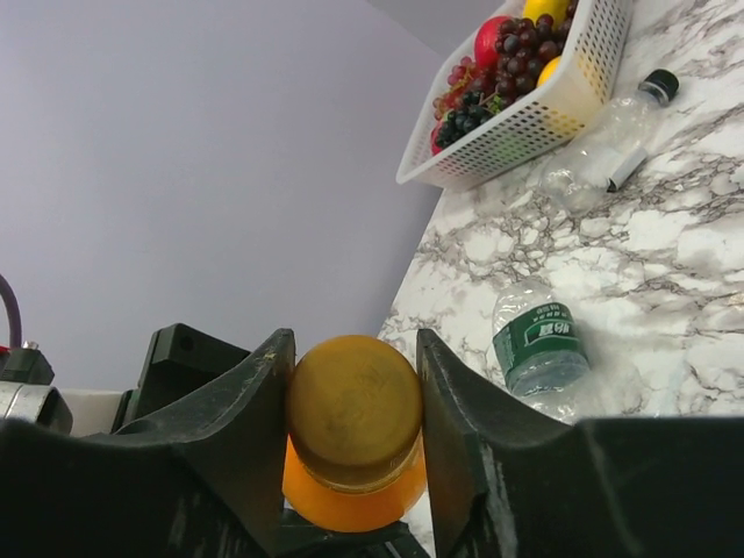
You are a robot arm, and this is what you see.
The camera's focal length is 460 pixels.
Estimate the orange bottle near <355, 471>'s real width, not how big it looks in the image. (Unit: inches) 1.3 in
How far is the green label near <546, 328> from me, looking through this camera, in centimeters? 38.5 cm
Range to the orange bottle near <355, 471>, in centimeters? 11.5 cm
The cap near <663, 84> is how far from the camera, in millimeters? 425 mm
